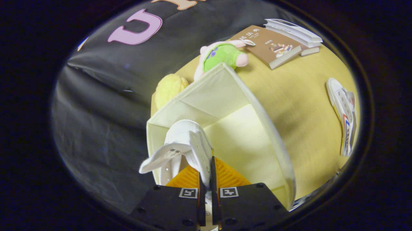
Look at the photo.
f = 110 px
**If I'm looking through this camera, how far away is point 238,159?
[A] 16.3 centimetres [B] 24.5 centimetres [C] 36.7 centimetres**
B

**distance from camera to the yellow plush near 169,88?
[A] 75.3 centimetres [B] 16.4 centimetres [C] 161.7 centimetres [D] 35.1 centimetres**
D

**If I drew a straight line from the yellow plush near 169,88 to point 238,159, how long would it be?
[A] 7.5 centimetres [B] 3.5 centimetres [C] 34.9 centimetres [D] 16.2 centimetres**
C

**From this vantage point, how far off is point 187,109?
[A] 41.8 centimetres [B] 164.8 centimetres [C] 21.1 centimetres [D] 83.0 centimetres**
C

**How far into the scene is point 227,151, counting from the camera?
[A] 15.9 centimetres [B] 26.5 centimetres [C] 9.6 centimetres**
B

**what depth is point 268,96 at
[A] 24.9 centimetres [B] 13.5 centimetres**
A

**point 260,87 vs point 153,129, which is further away
[A] point 153,129 [B] point 260,87**
B

